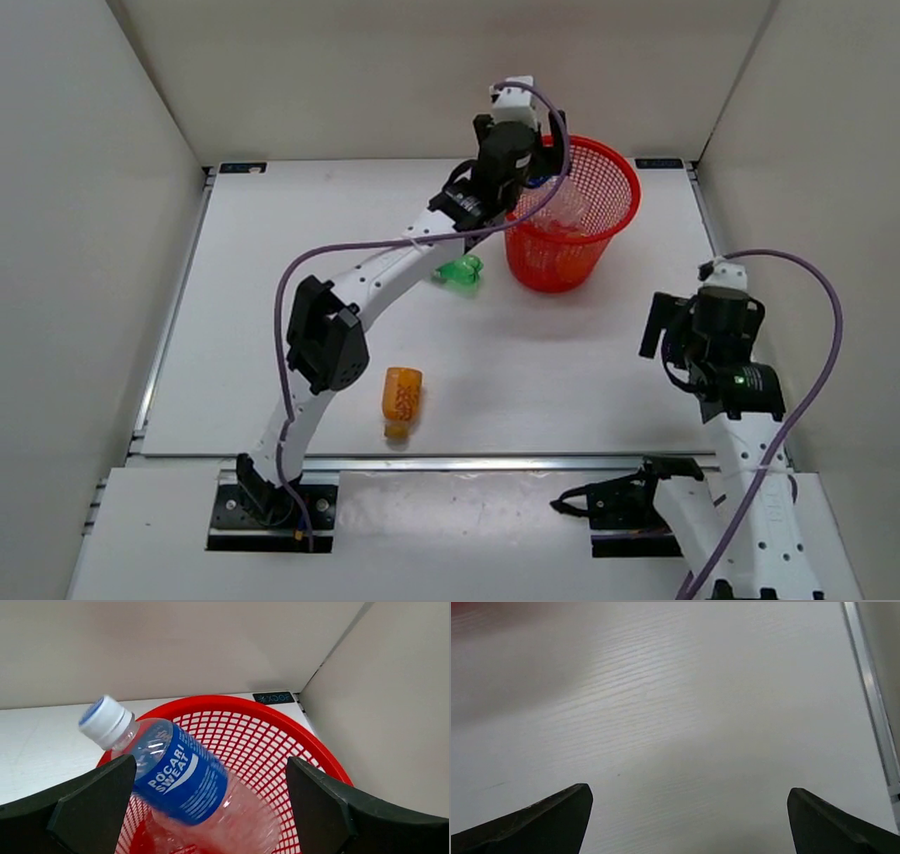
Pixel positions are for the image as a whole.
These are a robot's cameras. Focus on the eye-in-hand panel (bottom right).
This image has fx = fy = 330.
Query: Is the gripper going to be short of the metal rail at pixel x=871, y=711 even after moving 9 cm in the direction it points? Answer yes or no.
Result: yes
Query: how far left-right is the metal rail at pixel x=871, y=711 relative to the hand
Result: right: 17.8 cm
